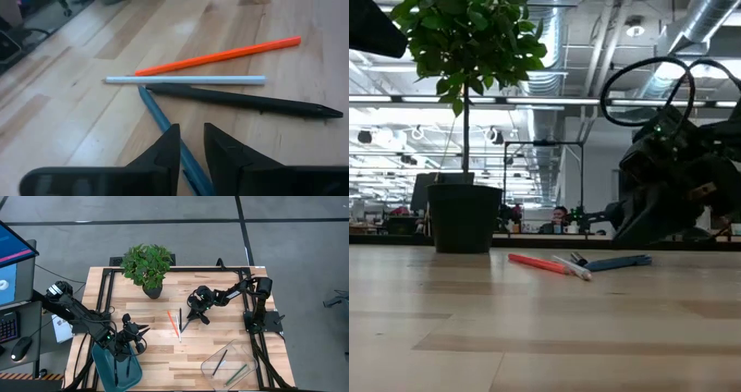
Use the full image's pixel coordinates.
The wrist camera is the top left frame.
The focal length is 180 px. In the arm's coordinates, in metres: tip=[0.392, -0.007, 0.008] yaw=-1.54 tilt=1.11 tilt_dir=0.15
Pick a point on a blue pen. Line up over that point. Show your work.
Blue pen: pixel (158, 116)
Where the gripper would land: (197, 147)
Error right in the image ≈ -0.029 m
Error up in the image ≈ 0.028 m
Image right, in the arm's axes = (cos(yaw), sin(yaw)) = (cos(-1.54), sin(-1.54)) = (0.031, -1.000)
Image up, in the arm's axes = (-sin(yaw), cos(yaw)) = (1.000, 0.031)
Move = error right · image right + error up · image up = -0.029 · (0.031, -1.000) + 0.028 · (1.000, 0.031) = (0.027, 0.030) m
New position = tip + move = (0.392, -0.007) + (0.027, 0.030) = (0.419, 0.023) m
Distance to move = √(0.027² + 0.030²) = 0.040 m
Already lined up (within 0.02 m)? 0.040 ≥ 0.02, so no
